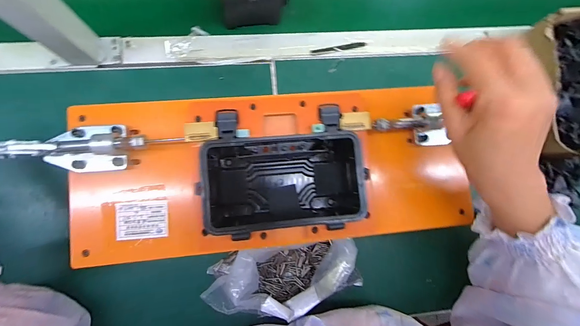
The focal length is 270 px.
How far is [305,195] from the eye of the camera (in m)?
0.37

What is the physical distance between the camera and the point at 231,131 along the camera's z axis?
0.959 ft

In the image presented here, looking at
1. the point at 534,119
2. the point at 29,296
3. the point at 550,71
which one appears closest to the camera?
the point at 534,119

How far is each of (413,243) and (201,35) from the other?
0.45 metres

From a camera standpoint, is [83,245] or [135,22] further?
[135,22]

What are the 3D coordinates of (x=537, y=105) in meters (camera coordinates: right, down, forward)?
(0.190, -0.044, 0.209)

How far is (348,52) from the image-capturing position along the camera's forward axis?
0.43 m

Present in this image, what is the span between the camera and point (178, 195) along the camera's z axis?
0.31 m

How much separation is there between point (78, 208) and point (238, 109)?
20.6 cm

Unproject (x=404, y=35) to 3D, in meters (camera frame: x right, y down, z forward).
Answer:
(0.187, -0.208, 0.446)

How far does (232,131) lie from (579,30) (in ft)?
1.68

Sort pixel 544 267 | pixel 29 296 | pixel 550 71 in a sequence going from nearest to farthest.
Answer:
pixel 544 267 < pixel 29 296 < pixel 550 71

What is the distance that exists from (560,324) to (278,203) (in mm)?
314

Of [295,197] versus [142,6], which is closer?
[295,197]

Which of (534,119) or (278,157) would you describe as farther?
(278,157)

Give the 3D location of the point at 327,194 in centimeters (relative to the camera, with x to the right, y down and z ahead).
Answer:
(5.1, 4.2, 36.9)

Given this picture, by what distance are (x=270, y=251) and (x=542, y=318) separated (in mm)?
296

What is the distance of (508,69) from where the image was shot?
210 millimetres

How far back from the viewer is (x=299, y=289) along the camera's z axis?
0.38 metres

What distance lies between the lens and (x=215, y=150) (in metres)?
0.34

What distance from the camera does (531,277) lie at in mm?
282

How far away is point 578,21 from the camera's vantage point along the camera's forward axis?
0.40m
